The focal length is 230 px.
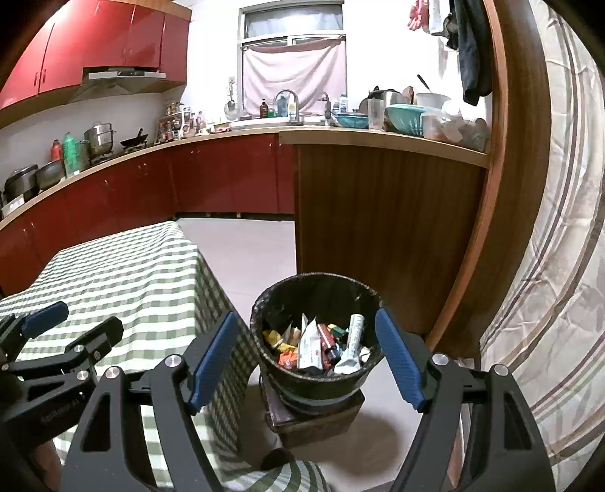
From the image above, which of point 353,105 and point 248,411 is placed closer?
point 248,411

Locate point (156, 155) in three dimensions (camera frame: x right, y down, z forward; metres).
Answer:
(-1.285, -0.854, 1.556)

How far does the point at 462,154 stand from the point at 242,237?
5.058 feet

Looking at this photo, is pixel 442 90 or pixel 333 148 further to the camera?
pixel 442 90

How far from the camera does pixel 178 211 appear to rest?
6.626 feet

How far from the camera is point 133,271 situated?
1.121 ft

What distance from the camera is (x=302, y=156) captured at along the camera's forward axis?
1.885 feet

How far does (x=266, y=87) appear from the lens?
73.09 inches

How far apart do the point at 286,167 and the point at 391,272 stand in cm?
126.4

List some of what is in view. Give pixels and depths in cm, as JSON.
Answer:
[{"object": "trash", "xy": [326, 341], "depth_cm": 36.1}, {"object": "small wooden block", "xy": [313, 419], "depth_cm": 40.5}, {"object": "black-lined waste bin", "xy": [265, 303], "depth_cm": 37.1}]

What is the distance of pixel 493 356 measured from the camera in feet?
1.473

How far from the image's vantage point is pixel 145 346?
0.212m

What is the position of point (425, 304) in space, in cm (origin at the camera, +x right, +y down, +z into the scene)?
(43.6, 18.1, 75.2)

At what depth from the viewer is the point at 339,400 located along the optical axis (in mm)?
336

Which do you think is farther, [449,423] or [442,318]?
[442,318]

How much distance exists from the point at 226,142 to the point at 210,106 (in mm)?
789

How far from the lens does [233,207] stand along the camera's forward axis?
75.62 inches

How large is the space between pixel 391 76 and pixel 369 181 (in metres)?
1.873
